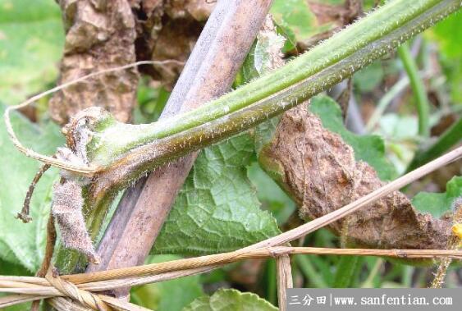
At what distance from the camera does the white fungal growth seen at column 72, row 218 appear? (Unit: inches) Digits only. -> 11
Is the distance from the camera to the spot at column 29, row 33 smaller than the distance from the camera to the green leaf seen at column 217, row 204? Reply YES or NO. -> NO
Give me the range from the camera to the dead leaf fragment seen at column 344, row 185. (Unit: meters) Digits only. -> 0.31
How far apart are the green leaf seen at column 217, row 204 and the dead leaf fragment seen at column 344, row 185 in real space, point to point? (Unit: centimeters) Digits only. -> 5
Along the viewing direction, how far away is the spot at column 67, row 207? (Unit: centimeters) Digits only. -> 28
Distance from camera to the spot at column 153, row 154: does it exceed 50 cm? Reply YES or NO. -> NO
